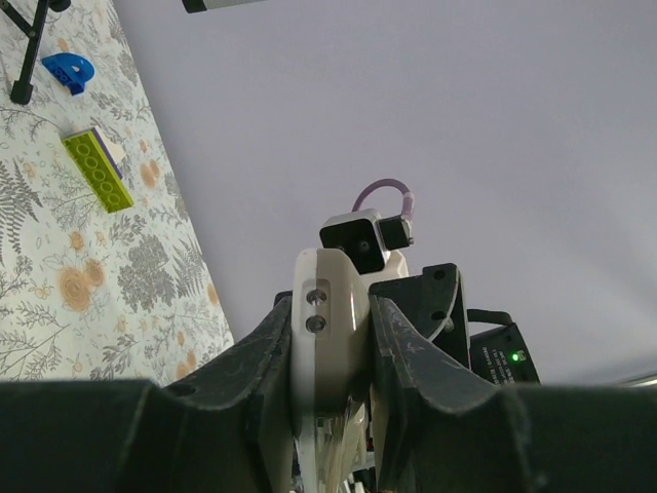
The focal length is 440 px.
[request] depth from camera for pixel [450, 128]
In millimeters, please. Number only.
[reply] 785
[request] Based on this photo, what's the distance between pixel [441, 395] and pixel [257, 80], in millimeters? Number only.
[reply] 797
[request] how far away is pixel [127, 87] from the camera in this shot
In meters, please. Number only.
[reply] 0.71
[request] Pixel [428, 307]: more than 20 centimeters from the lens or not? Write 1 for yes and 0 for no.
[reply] 1
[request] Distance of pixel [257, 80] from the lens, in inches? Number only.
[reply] 31
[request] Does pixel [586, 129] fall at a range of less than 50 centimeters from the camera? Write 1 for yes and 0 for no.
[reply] 0
